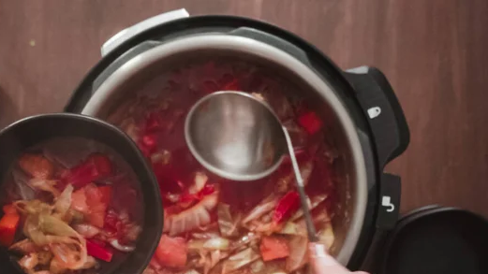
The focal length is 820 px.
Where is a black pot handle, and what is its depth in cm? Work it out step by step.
Pixel: (380, 112)
Edge pixels: (362, 66), (397, 155)
Size in pixels = sqrt((397 - 362)^2 + (155 - 66)^2) = 96 px
True size: about 7.5 cm
Depth = focal length * true size / size in pixels = 820 * 7.5 / 96 = 64.1 cm
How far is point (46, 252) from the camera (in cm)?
62.9
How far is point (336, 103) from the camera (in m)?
0.636
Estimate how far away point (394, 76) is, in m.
0.760
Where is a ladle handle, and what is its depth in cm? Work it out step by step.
Pixel: (301, 190)
Edge pixels: (284, 126), (315, 242)
Size in pixels = sqrt((315 - 284)^2 + (242 - 126)^2) = 120 px
True size: about 9.8 cm
Depth = focal length * true size / size in pixels = 820 * 9.8 / 120 = 67.0 cm
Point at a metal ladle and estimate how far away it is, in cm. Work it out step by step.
Pixel: (243, 141)
Edge pixels: (198, 102), (317, 238)
Size in pixels = sqrt((317 - 198)^2 + (238 - 102)^2) = 181 px
True size: about 15.3 cm
Depth = focal length * true size / size in pixels = 820 * 15.3 / 181 = 69.3 cm
